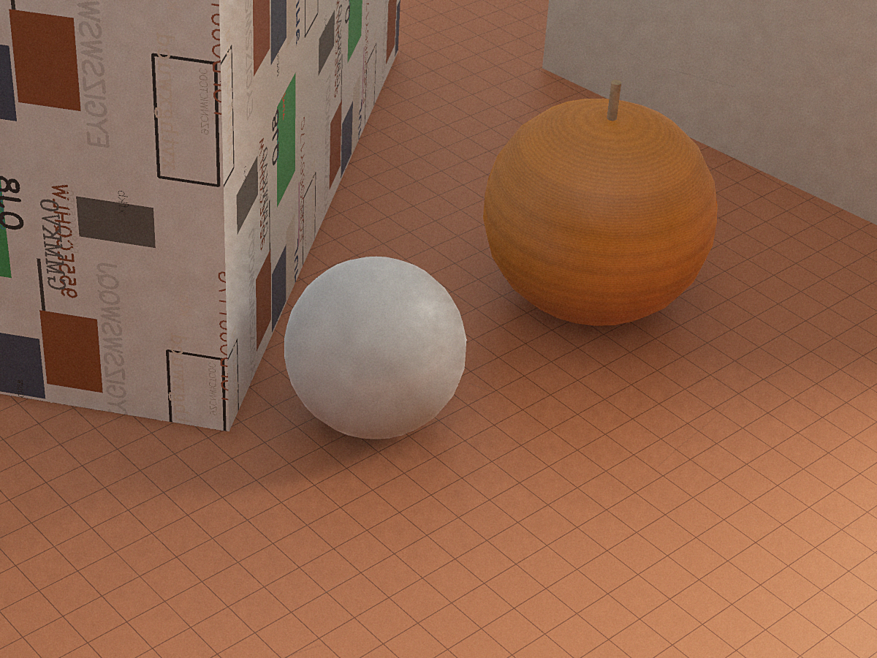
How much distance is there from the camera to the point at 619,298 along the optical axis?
0.436m

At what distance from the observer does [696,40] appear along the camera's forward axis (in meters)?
0.526

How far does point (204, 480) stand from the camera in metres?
0.406

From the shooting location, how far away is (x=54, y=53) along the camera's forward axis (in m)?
0.366

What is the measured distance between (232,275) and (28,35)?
71mm

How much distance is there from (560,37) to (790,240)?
0.365ft

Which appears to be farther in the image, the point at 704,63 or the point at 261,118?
the point at 704,63

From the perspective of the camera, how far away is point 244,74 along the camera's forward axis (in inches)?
15.00

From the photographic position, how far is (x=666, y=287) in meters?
0.439

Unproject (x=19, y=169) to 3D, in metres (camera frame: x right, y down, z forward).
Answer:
(-0.092, -0.035, 0.385)

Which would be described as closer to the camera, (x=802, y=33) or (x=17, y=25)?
(x=17, y=25)

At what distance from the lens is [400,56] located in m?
0.575

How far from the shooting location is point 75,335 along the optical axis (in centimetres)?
41.0

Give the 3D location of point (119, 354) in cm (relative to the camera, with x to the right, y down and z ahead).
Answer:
(-7.4, 0.6, 41.1)

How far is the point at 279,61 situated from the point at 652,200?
0.096 meters

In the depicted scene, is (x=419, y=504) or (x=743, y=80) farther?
(x=743, y=80)

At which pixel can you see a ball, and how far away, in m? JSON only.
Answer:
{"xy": [375, 347], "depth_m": 0.393}

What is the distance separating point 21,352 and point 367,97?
0.521 feet
